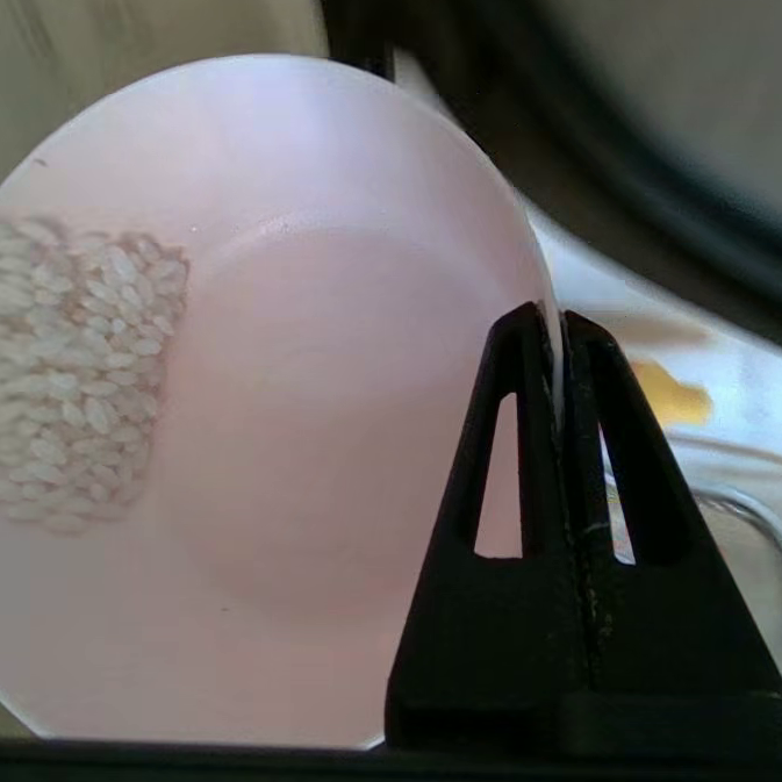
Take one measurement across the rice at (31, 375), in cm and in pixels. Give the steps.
Actual size ≈ 6.1 cm
Edge pixels: (3, 503), (65, 229)
Size in pixels = √((65 − 3)² + (503 − 229)²) = 281 px
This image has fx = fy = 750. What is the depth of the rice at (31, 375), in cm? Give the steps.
Depth = focal length × actual size / size in pixels = 750 × 6.1 / 281 = 16.3 cm
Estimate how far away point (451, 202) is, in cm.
15.8
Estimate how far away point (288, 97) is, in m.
0.153
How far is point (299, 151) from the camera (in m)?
0.163
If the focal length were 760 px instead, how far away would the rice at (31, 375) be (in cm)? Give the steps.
Depth = focal length × actual size / size in pixels = 760 × 6.1 / 281 = 16.5 cm
